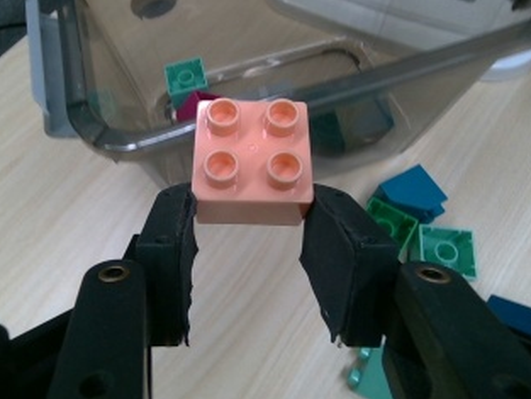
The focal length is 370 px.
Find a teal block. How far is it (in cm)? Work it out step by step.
Position in the image: (185, 75)
Edge pixels: (167, 87), (205, 78)
Apparent span = sqrt((205 - 167)^2 + (87 - 78)^2) = 39 px
Physical span: about 3.2 cm
Depth = focal length * physical span / apparent span = 370 * 3.2 / 39 = 30.4 cm
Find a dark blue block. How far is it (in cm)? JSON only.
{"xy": [521, 318], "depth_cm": 20.4}
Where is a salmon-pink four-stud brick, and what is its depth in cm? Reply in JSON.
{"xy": [251, 187], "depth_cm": 9.7}
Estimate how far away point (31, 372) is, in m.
0.062
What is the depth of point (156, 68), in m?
0.340
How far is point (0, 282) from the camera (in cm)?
27.4
